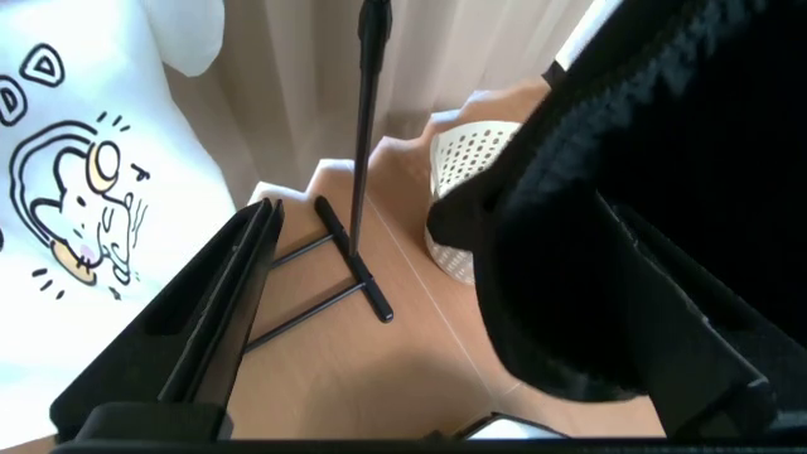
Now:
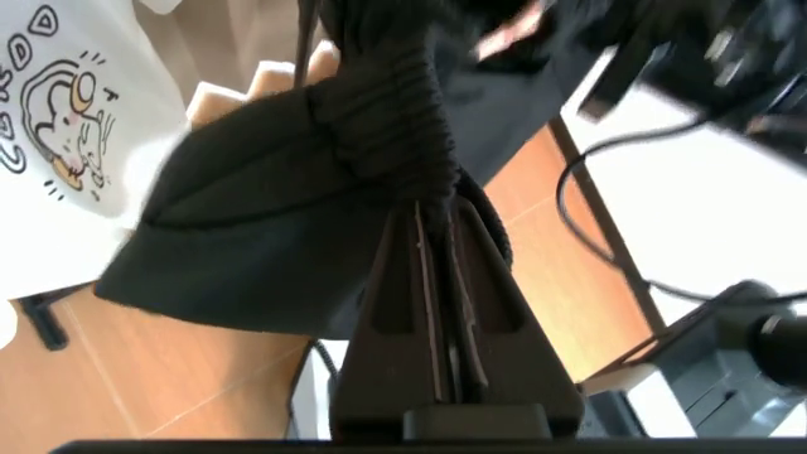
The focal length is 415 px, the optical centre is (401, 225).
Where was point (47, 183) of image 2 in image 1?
[37, 273]
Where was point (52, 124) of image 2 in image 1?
[59, 202]
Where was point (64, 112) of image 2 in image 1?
[78, 190]
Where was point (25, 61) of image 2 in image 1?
[18, 114]
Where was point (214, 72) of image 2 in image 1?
[274, 171]
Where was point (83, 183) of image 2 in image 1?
[98, 277]
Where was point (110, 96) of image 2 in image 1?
[139, 175]
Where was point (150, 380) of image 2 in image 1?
out of view
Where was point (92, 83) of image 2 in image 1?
[116, 157]
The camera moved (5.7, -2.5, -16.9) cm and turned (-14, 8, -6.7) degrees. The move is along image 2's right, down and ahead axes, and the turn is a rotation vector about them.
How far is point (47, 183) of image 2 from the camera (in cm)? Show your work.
Same point in image 1: (37, 273)
Lens distortion: small
With the camera's turn undone = (37, 273) rotated by (14, -8, 6.7) degrees = (-85, 117)
Shift in x = -85 - 47 = -132 px
Pixels from centre = -85 - 401 = -486 px
Depth = (focal length × move right - pixels from centre × move ahead) / shift = (415 × 5.7 - (-486) × (-16.9)) / (-132) = (2365.5 - 8213.4) / (-132) = -5847.9 / (-132) = 44.3 cm
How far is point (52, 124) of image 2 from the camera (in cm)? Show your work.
Same point in image 1: (59, 202)
Lens distortion: small
With the camera's turn undone = (59, 202) rotated by (14, -8, 6.7) degrees = (-66, 32)
Shift in x = -66 - 52 = -118 px
Pixels from centre = -66 - 401 = -467 px
Depth = (focal length × move right - pixels from centre × move ahead) / shift = (415 × 5.7 - (-467) × (-16.9)) / (-118) = (2365.5 - 7892.3) / (-118) = -5526.8 / (-118) = 46.8 cm
